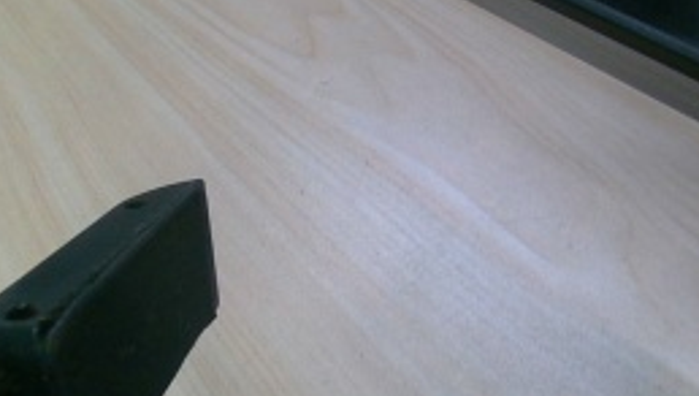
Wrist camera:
Looking at the point at (413, 188) and the point at (117, 82), the one further back is the point at (117, 82).
Of the point at (237, 356) and the point at (147, 307), the one with the larger depth is the point at (237, 356).
The point at (421, 50) sits 200 mm from the camera.
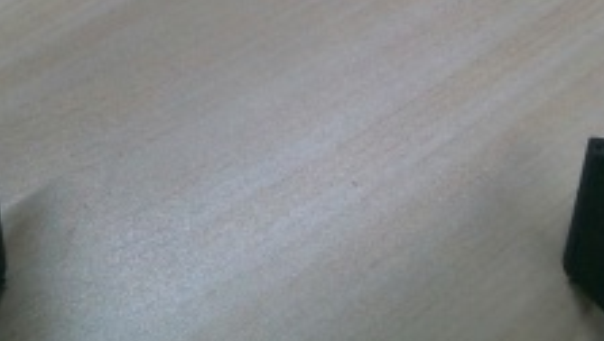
The point at (23, 228) sits 100 mm from the camera.
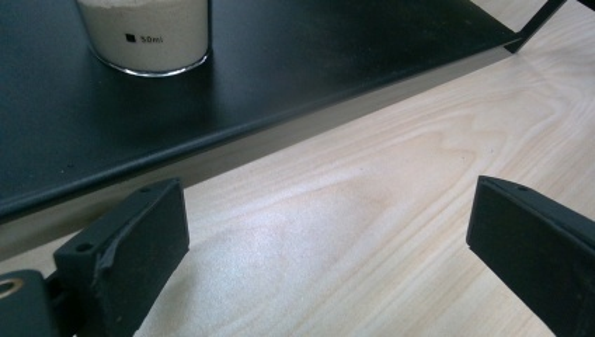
The point at (267, 325) sits 109 mm from the camera.
